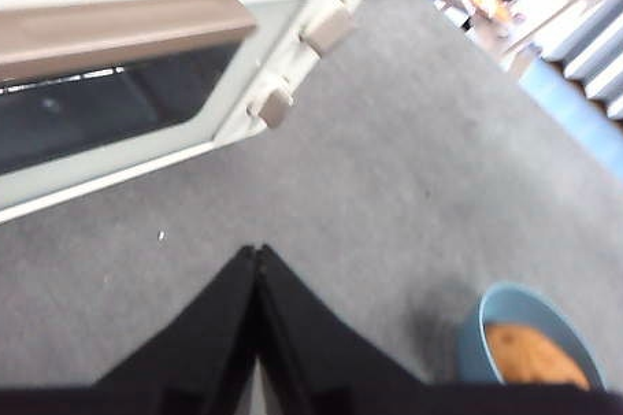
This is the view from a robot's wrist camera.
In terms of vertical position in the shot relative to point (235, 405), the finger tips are further up.
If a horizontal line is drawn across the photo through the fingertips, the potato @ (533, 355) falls below it.
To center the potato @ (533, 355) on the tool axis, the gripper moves 19.3 cm right and 22.3 cm down.
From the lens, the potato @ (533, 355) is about 43.7 cm away.
